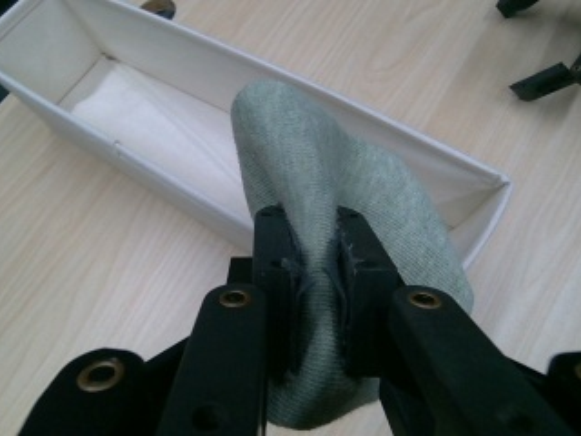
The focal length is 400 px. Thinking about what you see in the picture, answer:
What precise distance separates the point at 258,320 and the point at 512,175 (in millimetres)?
329

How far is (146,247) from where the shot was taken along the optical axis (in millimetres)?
343

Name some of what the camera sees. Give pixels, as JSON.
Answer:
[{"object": "cloth", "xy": [342, 198]}]

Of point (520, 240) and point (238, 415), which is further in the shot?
point (520, 240)

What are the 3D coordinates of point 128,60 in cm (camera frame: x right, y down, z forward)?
(-16.8, -16.3, 39.9)

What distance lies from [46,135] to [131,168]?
17.3 cm

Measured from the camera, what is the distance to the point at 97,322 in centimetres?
32.4

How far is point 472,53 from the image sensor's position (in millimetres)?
378

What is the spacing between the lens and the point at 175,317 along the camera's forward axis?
31.9 centimetres

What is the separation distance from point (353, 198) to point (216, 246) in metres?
0.21

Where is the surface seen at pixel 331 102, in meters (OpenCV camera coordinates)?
(0.026, -0.076, 0.261)

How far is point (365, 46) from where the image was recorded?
394 mm

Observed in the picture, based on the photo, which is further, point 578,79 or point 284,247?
point 578,79

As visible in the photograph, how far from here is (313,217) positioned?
0.10 meters

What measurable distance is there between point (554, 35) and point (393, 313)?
1.382 ft

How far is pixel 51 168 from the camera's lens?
1.257 feet

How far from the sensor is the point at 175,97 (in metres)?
0.39

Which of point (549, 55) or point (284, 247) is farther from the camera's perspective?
point (549, 55)
